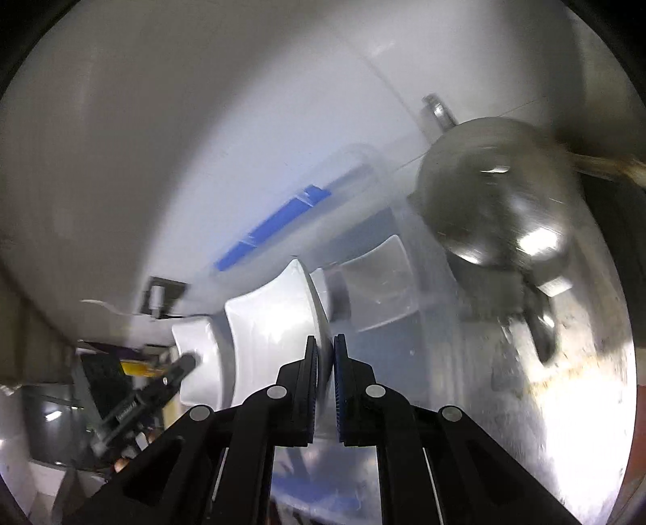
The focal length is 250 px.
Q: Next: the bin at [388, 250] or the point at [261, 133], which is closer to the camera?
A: the point at [261, 133]
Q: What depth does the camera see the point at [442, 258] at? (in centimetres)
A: 24.3 cm
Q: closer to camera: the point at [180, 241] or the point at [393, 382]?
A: the point at [393, 382]
